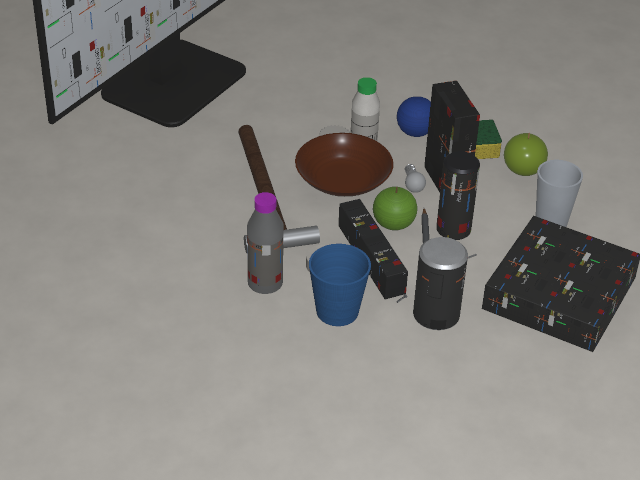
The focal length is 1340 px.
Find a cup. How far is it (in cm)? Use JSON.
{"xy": [338, 270], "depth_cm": 188.6}
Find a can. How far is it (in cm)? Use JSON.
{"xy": [440, 283], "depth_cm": 180.5}
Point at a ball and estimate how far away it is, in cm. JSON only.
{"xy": [414, 116], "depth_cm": 216.3}
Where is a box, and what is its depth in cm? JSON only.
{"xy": [449, 127], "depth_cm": 200.6}
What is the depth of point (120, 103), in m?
2.24
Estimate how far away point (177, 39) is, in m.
2.27
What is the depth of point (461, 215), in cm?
197.9
